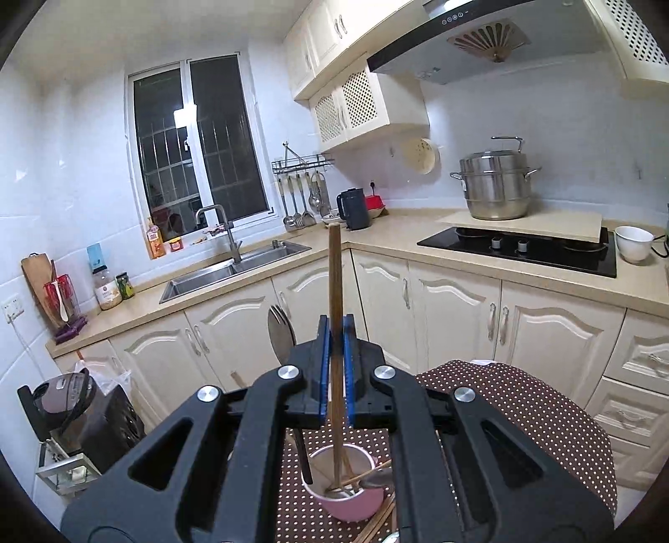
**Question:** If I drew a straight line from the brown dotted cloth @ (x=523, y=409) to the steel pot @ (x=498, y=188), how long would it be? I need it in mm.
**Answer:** My estimate is 710 mm.

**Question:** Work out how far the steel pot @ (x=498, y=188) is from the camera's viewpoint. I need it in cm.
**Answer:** I'd say 73.4 cm.

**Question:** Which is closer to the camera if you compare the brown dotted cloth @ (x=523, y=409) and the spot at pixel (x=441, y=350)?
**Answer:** The brown dotted cloth @ (x=523, y=409) is closer to the camera.

